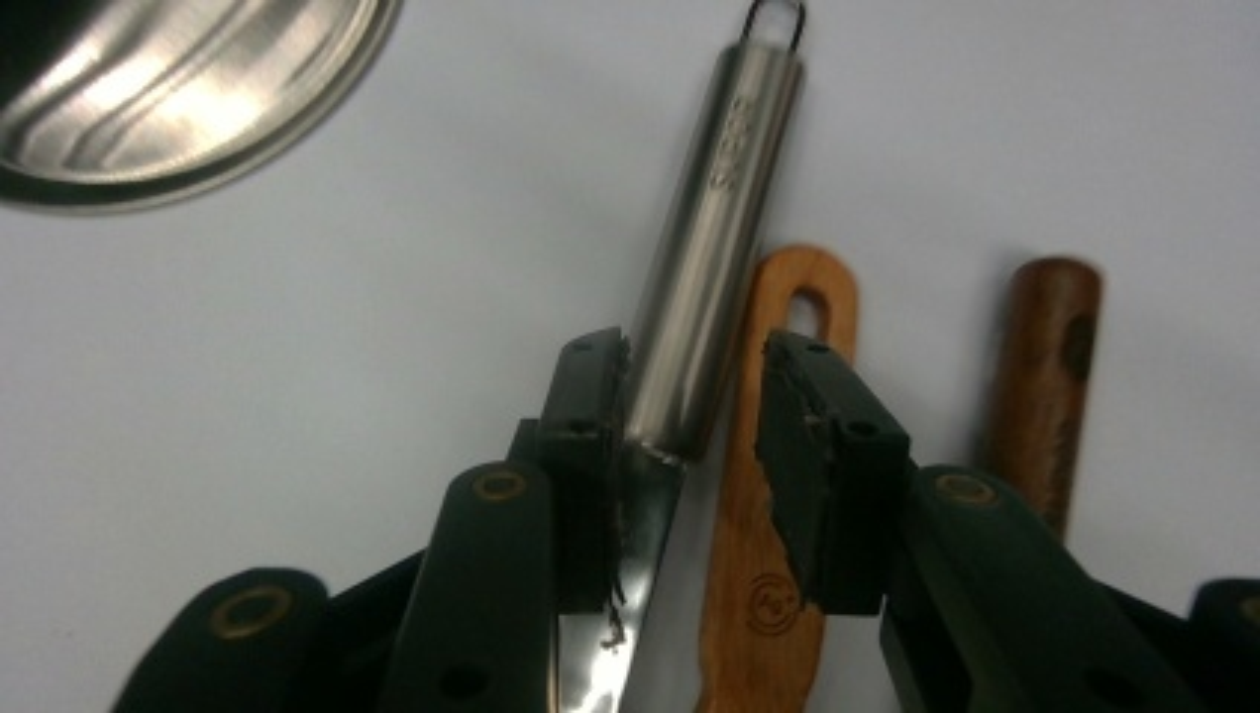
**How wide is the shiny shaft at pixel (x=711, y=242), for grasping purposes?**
0.021 m

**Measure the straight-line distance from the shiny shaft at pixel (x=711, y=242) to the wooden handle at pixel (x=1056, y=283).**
0.073 m

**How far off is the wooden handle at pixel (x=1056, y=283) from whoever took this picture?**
0.136 m

